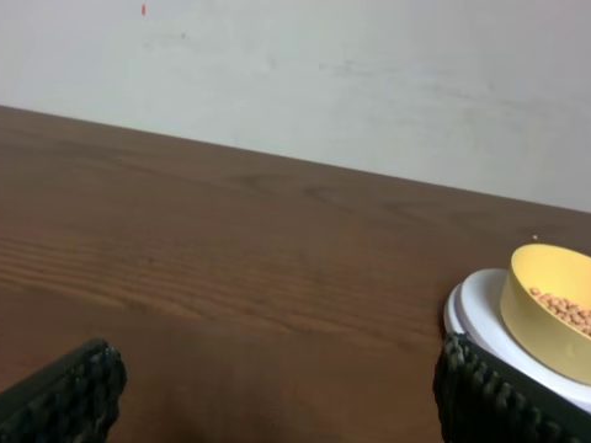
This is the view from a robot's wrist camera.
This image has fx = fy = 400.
[request] The small round pale yellow bowl near 552,268 — how far ahead of the fingertips along the approach axis? Use mm. A rough figure will do.
[reply] 220 mm
[request] gripper has to go left to reach the small round pale yellow bowl near 552,268?
[reply] no
